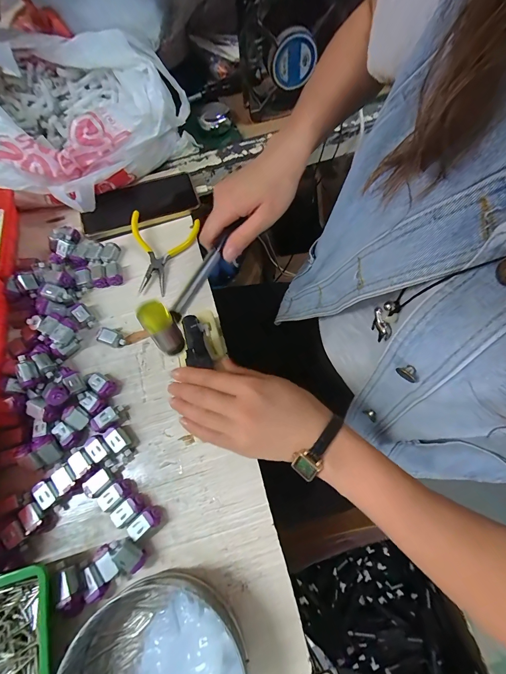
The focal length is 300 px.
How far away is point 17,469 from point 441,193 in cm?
43.7

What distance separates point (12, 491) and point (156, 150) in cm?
46.8

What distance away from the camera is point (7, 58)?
0.455 meters

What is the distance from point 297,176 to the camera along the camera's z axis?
29.6 cm

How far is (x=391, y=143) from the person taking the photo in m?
0.234

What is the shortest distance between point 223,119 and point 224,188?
0.324 metres

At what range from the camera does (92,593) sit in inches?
10.15

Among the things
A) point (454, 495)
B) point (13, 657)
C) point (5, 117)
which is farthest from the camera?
point (454, 495)

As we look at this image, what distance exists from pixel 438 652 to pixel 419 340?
0.655 metres

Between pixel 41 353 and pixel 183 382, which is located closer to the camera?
pixel 183 382

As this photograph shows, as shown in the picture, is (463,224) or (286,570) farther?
(286,570)

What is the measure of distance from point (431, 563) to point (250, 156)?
553 millimetres

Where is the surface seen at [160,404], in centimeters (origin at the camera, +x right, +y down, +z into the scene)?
(-10.1, 7.4, 32.9)

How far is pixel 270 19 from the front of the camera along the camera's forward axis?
16.03 inches

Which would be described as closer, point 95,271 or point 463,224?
point 463,224

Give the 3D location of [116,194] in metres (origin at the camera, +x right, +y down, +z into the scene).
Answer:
(-0.202, -0.212, 0.447)

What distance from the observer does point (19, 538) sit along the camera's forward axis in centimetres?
27.9

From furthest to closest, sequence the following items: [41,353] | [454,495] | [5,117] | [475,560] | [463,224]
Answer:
[454,495] > [5,117] > [41,353] > [475,560] > [463,224]

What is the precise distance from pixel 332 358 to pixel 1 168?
48.0cm

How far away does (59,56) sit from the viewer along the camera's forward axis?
450 mm

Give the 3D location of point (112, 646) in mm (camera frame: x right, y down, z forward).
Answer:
(-119, 262, 255)

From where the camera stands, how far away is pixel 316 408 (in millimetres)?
266

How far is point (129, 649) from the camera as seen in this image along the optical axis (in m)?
0.251
